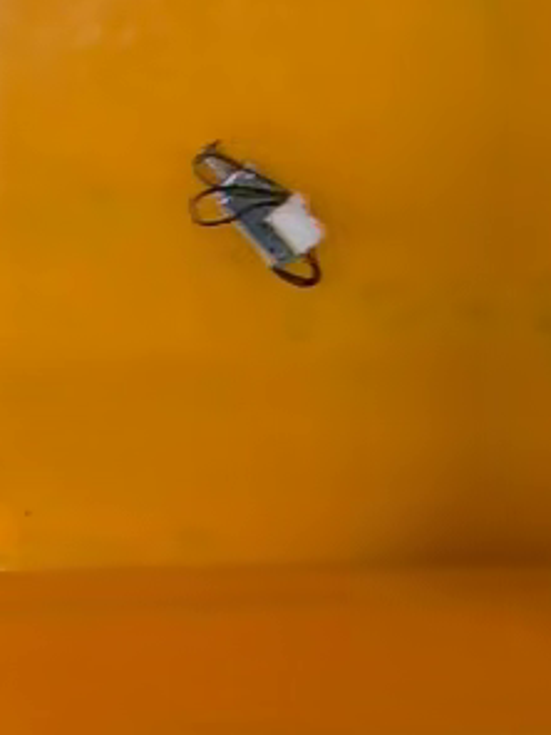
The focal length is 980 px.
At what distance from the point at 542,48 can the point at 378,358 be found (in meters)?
0.071

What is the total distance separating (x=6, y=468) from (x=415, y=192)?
11.1 centimetres

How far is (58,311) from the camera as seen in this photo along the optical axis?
0.216 m

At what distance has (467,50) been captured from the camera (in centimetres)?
21.6

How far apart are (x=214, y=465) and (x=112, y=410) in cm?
2.8

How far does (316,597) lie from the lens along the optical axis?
0.233 meters

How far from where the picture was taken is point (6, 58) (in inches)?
7.89

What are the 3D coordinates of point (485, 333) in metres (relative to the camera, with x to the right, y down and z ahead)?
(0.047, -0.007, 0.233)

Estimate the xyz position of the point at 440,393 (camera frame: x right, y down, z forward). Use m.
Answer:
(0.038, 0.007, 0.235)

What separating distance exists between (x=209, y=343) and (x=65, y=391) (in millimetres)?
35

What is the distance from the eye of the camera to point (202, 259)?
0.218m

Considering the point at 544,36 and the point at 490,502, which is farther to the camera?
the point at 490,502

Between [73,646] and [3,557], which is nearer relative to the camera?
[73,646]

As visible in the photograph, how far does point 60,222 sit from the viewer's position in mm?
211

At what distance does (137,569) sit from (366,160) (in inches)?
4.25

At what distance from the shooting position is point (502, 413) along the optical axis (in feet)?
0.784

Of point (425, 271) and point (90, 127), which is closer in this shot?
point (90, 127)

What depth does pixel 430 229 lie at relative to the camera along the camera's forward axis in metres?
0.224

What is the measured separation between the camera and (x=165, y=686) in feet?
0.640

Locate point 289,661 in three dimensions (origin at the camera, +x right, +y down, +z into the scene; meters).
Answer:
(0.003, 0.063, 0.207)

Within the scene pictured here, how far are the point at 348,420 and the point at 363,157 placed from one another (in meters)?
0.059
